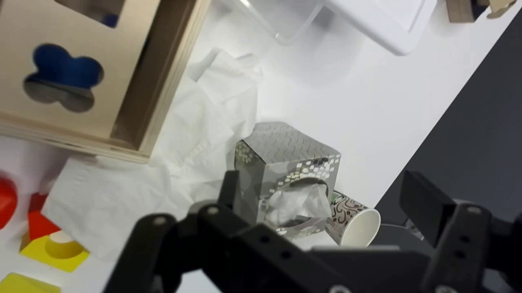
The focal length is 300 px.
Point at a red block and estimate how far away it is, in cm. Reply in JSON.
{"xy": [42, 227], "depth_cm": 30.0}
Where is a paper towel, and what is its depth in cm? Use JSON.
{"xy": [202, 141], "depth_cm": 33.3}
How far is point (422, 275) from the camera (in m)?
0.082
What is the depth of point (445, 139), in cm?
147.8
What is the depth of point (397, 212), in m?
1.597
